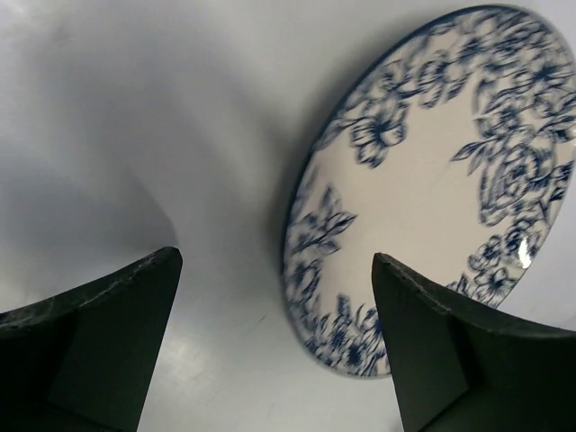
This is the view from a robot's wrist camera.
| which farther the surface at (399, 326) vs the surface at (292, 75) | the surface at (292, 75) |
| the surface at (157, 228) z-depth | 14.9cm |
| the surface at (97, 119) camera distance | 12.4cm |
